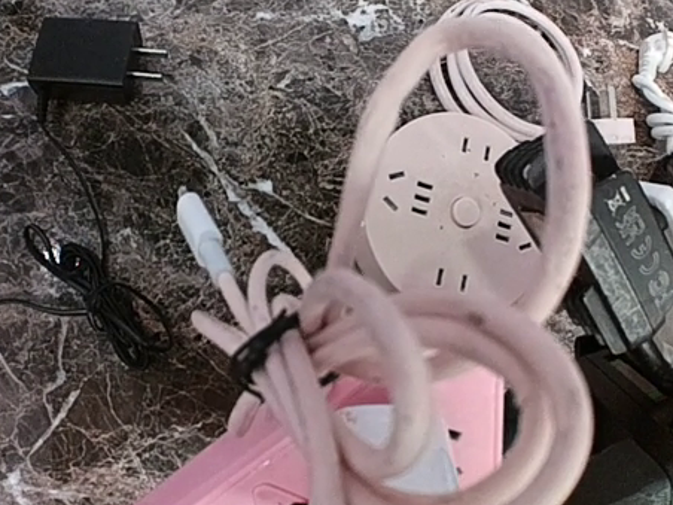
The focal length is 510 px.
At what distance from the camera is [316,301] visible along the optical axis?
9.4cm

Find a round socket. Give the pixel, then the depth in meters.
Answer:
(454, 212), 0.233 meters

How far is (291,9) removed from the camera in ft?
0.83

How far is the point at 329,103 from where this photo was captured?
0.834ft

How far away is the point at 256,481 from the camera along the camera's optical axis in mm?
118

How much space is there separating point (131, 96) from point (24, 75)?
0.06m

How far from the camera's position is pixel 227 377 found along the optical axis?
0.23m

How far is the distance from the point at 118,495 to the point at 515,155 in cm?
22.5

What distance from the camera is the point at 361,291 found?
0.09 meters

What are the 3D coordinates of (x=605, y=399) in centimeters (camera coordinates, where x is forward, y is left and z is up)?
(13.0, -7.7, -4.3)

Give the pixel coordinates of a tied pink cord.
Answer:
[432, 341]

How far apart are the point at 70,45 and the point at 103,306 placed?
11.8 cm

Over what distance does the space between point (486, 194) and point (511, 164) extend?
0.13 meters

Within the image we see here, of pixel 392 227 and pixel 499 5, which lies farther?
pixel 499 5

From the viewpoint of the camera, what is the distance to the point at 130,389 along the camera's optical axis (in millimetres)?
219

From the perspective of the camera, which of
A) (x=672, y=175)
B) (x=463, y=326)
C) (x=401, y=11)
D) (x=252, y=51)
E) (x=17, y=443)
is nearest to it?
(x=463, y=326)

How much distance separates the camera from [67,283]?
0.21m

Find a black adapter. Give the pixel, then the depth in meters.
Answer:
[91,58], 0.201 meters

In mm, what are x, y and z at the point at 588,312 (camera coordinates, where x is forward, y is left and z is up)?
(106, -57, -14)

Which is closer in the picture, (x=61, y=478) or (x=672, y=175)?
(x=672, y=175)
